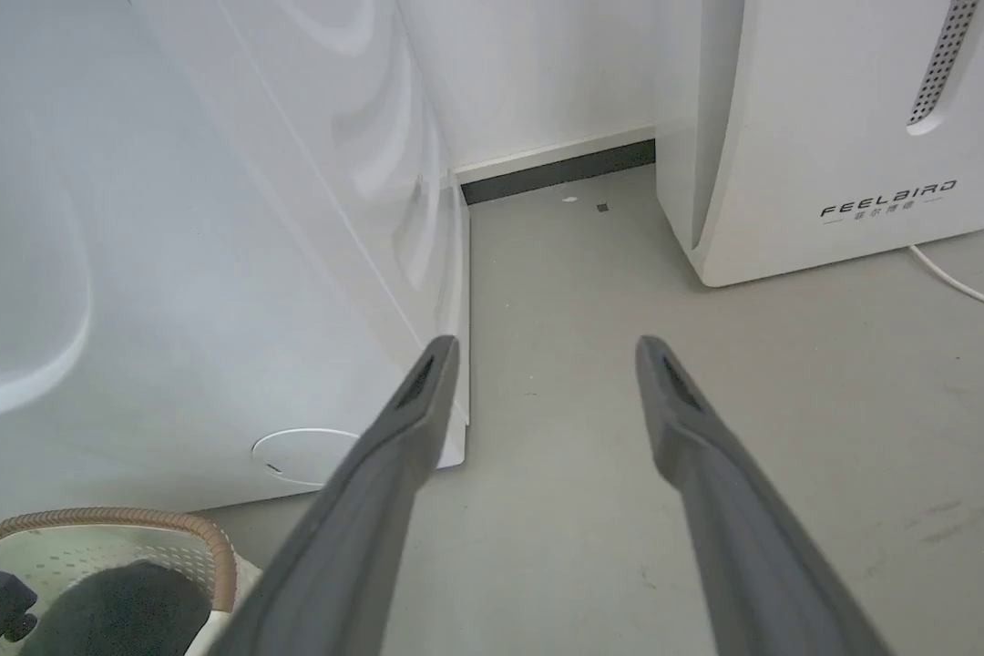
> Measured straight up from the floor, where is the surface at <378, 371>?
195 mm
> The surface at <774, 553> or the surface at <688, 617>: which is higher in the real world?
the surface at <774, 553>
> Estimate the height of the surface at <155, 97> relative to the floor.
390 mm
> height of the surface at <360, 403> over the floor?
164 mm
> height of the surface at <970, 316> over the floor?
0 mm
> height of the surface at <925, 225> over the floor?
48 mm
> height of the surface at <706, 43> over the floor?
282 mm
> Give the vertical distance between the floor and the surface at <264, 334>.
253 mm
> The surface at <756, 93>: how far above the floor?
251 mm
